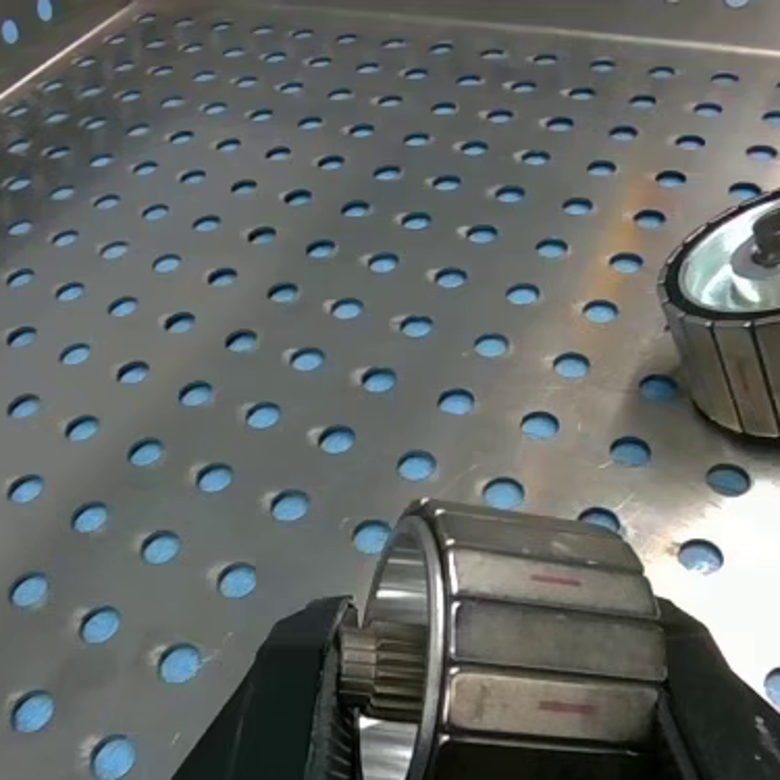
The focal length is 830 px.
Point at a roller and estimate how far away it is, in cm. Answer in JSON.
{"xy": [525, 697], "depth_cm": 7.4}
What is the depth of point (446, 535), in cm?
8.5
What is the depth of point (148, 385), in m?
0.151
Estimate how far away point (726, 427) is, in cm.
12.8
